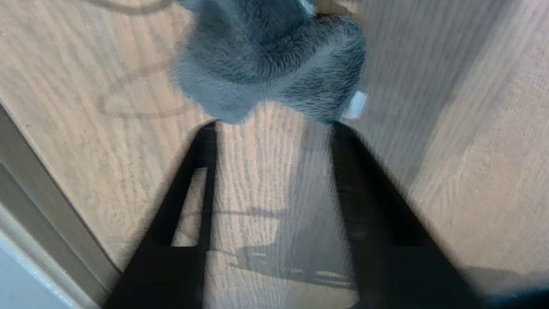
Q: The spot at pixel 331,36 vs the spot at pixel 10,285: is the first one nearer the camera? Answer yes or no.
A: Yes
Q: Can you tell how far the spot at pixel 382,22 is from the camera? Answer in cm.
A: Looks like 21.9 cm.
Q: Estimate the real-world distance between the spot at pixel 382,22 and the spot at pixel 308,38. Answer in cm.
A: Just about 6.2 cm.
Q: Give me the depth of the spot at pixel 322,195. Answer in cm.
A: That's 35.6 cm.
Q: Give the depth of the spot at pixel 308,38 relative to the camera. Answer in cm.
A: About 18.1 cm.
